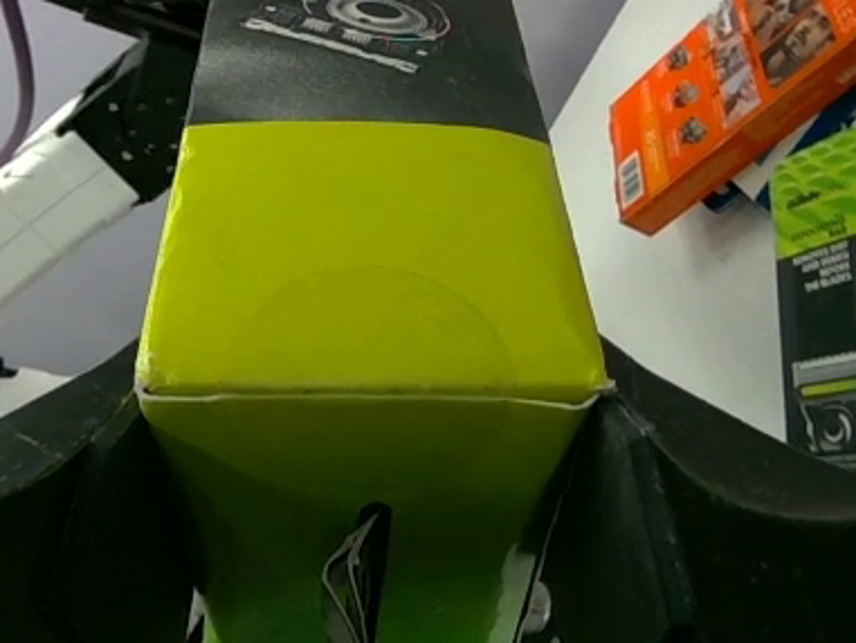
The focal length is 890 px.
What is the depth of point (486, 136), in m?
0.127
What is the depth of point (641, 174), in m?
0.508
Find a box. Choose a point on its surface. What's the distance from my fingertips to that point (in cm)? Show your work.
Where the fingertips would meet: pixel (359, 301), depth ≈ 14.9 cm
Box: pixel (369, 333), depth ≈ 10.0 cm
Forward = object depth − fingertip depth = 10.0 − 14.9 = -4.9 cm
Right of the fingertips ≈ 0.2 cm
Down from the fingertips ≈ -0.3 cm
Straight-line distance = √(forward² + right² + down²) = √((-4.9)² + 0.2² + (-0.3)²) = 4.9 cm
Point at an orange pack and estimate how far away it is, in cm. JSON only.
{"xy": [818, 14], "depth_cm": 42.5}
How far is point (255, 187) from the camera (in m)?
0.115
